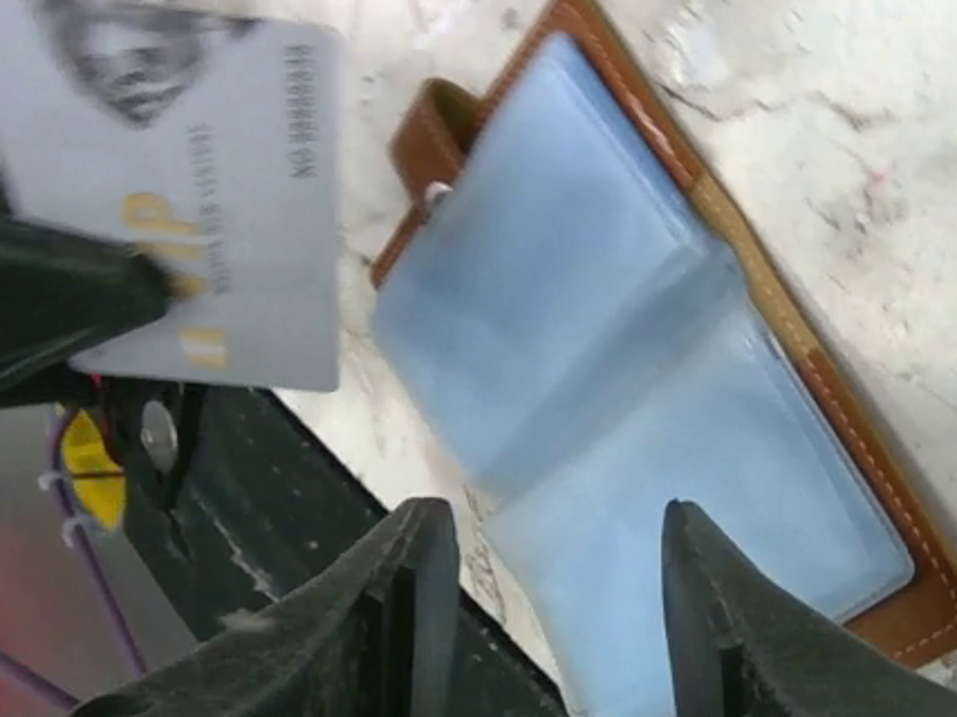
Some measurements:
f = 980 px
Q: If I nudge the silvery credit card near column 160, row 106 horizontally to decrease its separation from the gripper, does it move right or left?
A: Right.
Q: Which edge of the photo, right or left, is the card holder near column 917, row 621 farther from?
A: Left.
